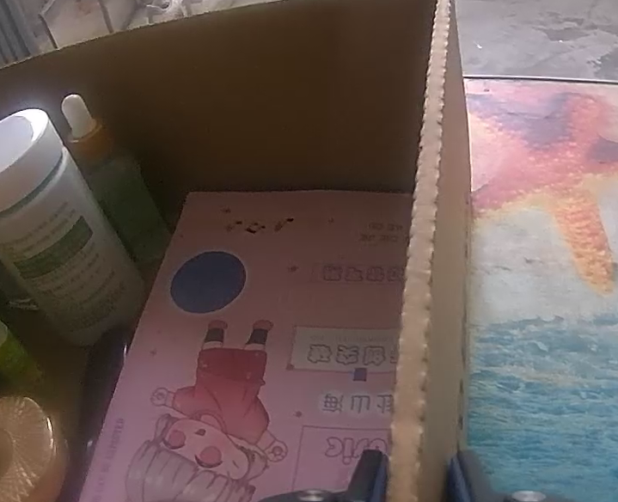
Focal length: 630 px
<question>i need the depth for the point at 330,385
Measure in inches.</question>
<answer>9.9 in.</answer>
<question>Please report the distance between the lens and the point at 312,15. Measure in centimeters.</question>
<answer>26.0 cm.</answer>
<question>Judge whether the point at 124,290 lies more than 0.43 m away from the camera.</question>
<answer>No.</answer>
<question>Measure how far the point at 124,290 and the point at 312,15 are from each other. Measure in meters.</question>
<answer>0.157 m.</answer>
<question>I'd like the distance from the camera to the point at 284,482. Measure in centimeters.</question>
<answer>22.7 cm.</answer>
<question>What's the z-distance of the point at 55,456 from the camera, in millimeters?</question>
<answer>234 mm.</answer>
